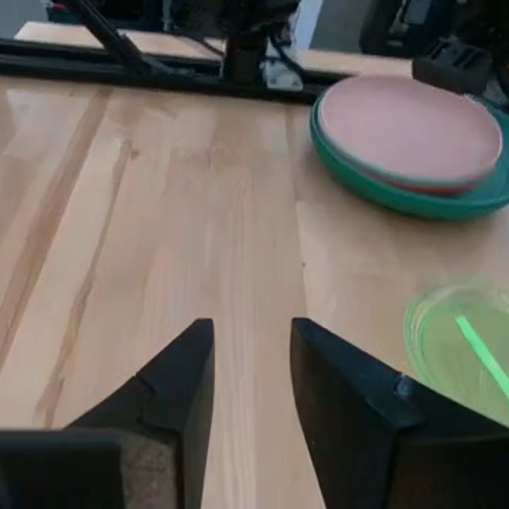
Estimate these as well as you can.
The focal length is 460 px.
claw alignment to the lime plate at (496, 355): Right by 23.1 cm, then down by 15.2 cm
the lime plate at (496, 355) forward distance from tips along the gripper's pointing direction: 22.9 cm
